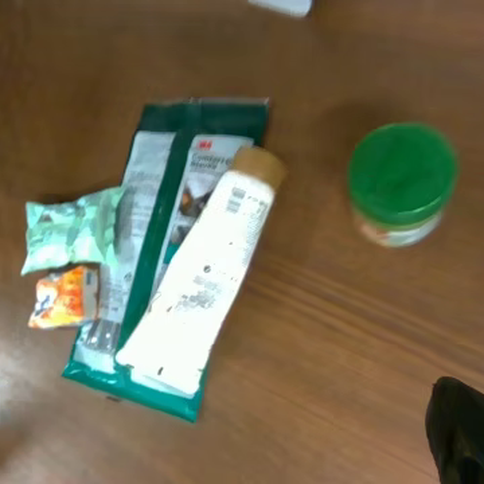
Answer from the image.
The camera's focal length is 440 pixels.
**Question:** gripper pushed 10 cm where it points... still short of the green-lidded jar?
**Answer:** yes

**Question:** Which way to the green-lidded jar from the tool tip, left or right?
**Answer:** right

